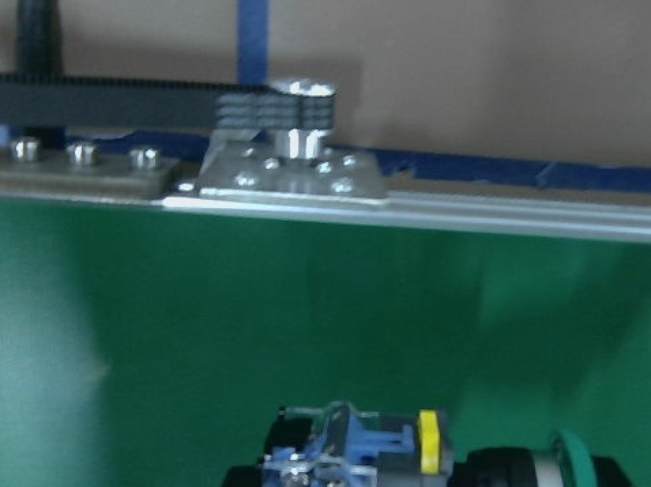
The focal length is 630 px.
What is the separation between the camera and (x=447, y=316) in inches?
6.80

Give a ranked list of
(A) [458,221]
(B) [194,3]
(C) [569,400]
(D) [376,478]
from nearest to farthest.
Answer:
(D) [376,478] < (A) [458,221] < (C) [569,400] < (B) [194,3]

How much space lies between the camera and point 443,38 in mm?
213

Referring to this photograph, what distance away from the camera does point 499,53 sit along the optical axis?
21.4 centimetres

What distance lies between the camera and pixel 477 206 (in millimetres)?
164

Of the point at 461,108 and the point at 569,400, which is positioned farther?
the point at 461,108

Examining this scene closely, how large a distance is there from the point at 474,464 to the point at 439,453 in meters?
0.01

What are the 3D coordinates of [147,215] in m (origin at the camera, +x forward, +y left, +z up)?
(0.162, 0.044, 0.007)

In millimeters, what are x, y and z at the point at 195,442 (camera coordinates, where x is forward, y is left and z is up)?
(184, 38, -58)

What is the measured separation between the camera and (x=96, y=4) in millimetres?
208

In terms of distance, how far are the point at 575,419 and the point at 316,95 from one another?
12.1cm

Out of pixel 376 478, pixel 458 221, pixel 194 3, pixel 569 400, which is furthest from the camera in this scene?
pixel 194 3

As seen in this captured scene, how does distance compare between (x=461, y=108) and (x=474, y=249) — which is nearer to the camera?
(x=474, y=249)

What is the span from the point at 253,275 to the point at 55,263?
5.0 cm

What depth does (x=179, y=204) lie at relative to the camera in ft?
0.52

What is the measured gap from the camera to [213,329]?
17.3 centimetres

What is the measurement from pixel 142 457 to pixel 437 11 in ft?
0.55

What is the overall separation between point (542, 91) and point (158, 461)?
0.571ft

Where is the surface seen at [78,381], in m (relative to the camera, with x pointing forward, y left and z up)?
(0.178, 0.068, -0.038)

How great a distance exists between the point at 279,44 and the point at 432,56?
51 mm

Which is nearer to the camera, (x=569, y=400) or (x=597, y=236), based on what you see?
(x=597, y=236)

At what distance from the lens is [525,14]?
0.21 m

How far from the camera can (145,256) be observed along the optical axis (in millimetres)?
166
